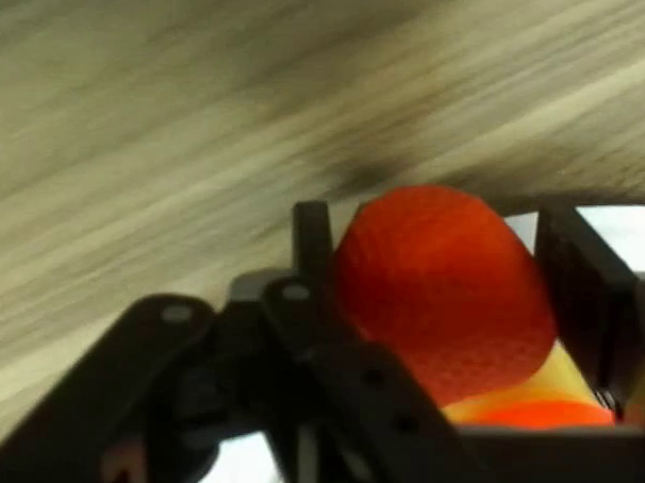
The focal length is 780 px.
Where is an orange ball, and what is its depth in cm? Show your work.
Position in the image: (434, 300)
Edge pixels: (359, 208), (535, 372)
Size in the image = sqrt((535 - 359)^2 + (372 - 208)^2) = 241 px
True size: about 4.7 cm
Distance = focal length * true size / size in the image = 780 * 4.7 / 241 = 15.2 cm
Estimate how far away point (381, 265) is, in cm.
15.1
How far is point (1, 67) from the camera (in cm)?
17.0
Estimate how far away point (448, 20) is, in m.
0.180
